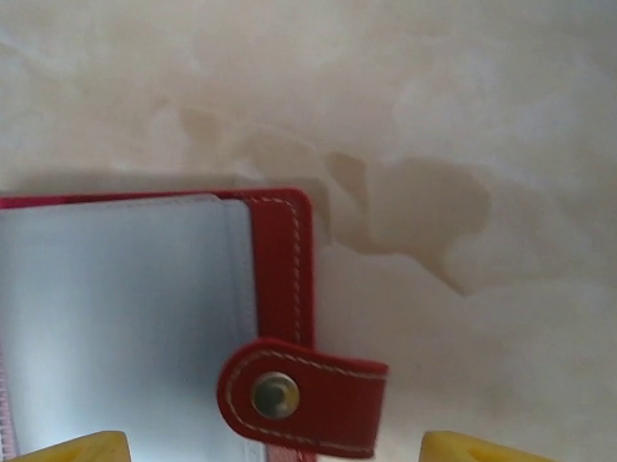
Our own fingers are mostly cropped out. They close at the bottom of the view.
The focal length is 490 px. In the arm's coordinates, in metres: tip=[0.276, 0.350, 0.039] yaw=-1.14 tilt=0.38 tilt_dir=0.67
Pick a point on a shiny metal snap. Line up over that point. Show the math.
Shiny metal snap: pixel (276, 392)
Where the gripper would land: (279, 437)
Error right in the picture ≈ 0.000 m
Error up in the picture ≈ 0.010 m
Picture right, in the arm's axes = (cos(yaw), sin(yaw)) = (cos(-1.14), sin(-1.14)) = (0.418, -0.909)
Picture up, in the arm's axes = (-sin(yaw), cos(yaw)) = (0.909, 0.418)
Move = error right * picture right + error up * picture up = 0.000 * (0.418, -0.909) + 0.010 * (0.909, 0.418) = (0.009, 0.004) m
Goal = tip + move = (0.276, 0.350) + (0.009, 0.004) = (0.285, 0.354) m
Distance to move = sqrt(0.009^2 + 0.004^2) = 0.010 m
Lined up before the move (within 0.02 m)? 0.010 < 0.02, so yes
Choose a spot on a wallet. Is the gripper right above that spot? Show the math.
Wallet: pixel (145, 315)
Where the gripper would land: (279, 437)
Error right in the picture ≈ -0.034 m
Error up in the picture ≈ 0.022 m
Picture right, in the arm's axes = (cos(yaw), sin(yaw)) = (cos(-1.14), sin(-1.14)) = (0.418, -0.909)
Picture up, in the arm's axes = (-sin(yaw), cos(yaw)) = (0.909, 0.418)
Move = error right * picture right + error up * picture up = -0.034 * (0.418, -0.909) + 0.022 * (0.909, 0.418) = (0.006, 0.040) m
Goal = tip + move = (0.276, 0.350) + (0.006, 0.040) = (0.282, 0.390) m
Distance to move = sqrt(0.006^2 + 0.040^2) = 0.040 m
Lined up (within 0.02 m)? 0.040 >= 0.02, so no
